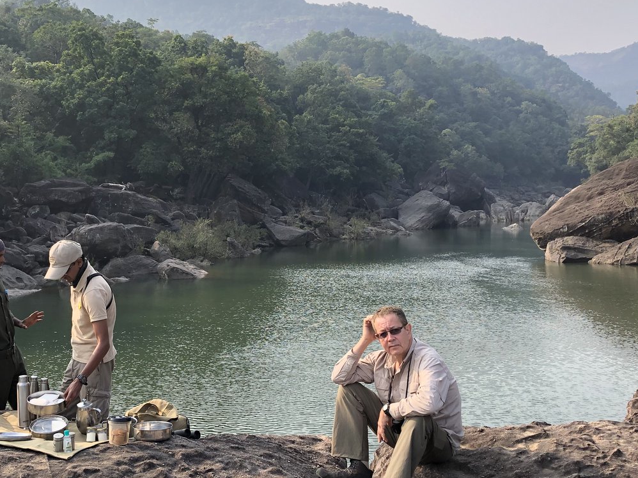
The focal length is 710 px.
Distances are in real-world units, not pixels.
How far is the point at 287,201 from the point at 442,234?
34.1ft

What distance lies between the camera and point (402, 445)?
179 inches

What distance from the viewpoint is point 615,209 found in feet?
97.9

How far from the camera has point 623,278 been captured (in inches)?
989

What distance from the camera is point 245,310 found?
19.0 m

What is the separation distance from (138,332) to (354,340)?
4.86m

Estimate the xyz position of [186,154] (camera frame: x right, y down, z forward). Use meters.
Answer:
(-7.26, -4.60, 38.36)

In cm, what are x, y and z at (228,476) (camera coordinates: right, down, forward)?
(-60, 156, 460)

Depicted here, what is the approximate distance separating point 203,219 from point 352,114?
1139 inches

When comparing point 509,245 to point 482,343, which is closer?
point 482,343

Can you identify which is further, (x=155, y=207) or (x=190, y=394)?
(x=155, y=207)

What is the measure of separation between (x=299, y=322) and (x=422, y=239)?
1094 inches

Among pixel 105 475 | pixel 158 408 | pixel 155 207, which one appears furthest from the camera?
pixel 155 207

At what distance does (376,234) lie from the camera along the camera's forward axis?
4583 cm

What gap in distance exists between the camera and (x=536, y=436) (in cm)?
556

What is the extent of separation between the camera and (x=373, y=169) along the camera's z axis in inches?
2140

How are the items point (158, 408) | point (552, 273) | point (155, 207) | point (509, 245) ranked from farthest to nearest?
point (509, 245), point (155, 207), point (552, 273), point (158, 408)

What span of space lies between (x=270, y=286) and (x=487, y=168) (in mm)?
59109

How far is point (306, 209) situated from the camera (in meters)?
45.1

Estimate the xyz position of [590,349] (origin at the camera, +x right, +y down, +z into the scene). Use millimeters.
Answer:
(5422, 2240, 14893)

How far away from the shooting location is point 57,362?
12.8 meters

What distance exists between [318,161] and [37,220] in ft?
86.3

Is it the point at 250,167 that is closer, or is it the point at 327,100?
the point at 250,167
